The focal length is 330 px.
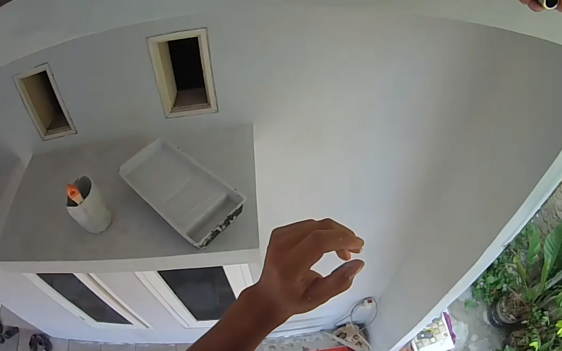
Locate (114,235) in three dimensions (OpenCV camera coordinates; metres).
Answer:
(-0.396, 0.134, 0.686)

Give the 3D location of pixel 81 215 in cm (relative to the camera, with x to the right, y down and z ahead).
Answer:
(-44.6, 8.2, 62.0)

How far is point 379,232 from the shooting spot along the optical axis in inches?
57.45

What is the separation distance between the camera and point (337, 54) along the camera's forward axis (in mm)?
719

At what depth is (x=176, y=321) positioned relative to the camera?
6.815ft

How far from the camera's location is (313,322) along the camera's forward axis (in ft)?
8.486

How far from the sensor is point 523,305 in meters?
2.132

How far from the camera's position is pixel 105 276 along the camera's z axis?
5.165 ft

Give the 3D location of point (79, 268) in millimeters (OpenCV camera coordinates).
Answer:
(-532, 227, 702)

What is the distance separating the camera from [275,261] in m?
0.282

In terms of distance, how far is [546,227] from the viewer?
2.283 m

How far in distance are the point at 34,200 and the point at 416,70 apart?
1.137m

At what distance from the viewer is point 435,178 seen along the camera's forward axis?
1079 millimetres
